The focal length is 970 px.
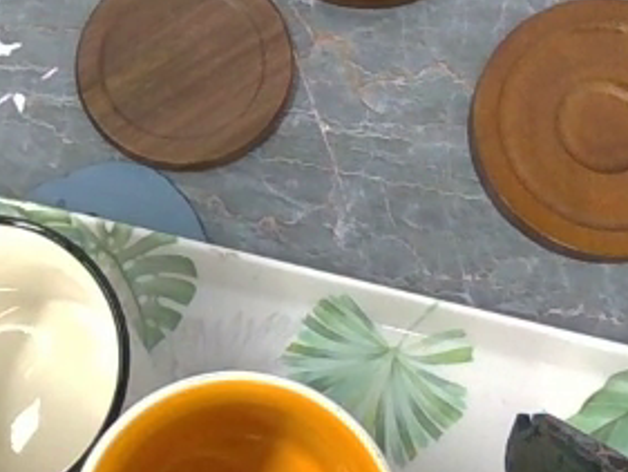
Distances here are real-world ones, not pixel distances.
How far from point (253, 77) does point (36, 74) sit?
3.59 inches

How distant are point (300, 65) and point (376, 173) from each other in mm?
56

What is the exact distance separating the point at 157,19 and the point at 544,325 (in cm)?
20.0

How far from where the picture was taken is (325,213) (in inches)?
15.57

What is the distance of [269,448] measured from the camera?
13.84 inches

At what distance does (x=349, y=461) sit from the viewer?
26.7cm

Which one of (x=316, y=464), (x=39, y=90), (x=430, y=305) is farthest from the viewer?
(x=39, y=90)

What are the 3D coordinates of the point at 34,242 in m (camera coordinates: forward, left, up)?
(0.284, 0.084, -0.002)

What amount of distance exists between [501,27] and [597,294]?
4.67 inches

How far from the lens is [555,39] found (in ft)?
1.35

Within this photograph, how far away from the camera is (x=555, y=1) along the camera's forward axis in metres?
0.42

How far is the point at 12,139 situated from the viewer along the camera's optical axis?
1.303 feet

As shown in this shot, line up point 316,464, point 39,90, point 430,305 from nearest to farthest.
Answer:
point 316,464, point 430,305, point 39,90

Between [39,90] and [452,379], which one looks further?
[39,90]

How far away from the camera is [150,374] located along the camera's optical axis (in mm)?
374

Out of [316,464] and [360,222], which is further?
[360,222]

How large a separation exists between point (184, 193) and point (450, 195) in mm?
108

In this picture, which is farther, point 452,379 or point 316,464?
point 452,379

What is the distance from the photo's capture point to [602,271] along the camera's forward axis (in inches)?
15.56

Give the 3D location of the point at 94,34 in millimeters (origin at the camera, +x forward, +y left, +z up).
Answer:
(404, 92, 83)

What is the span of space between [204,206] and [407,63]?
0.342ft

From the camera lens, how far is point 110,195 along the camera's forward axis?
392 millimetres

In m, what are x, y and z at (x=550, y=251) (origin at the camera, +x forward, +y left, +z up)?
(0.396, -0.094, -0.007)
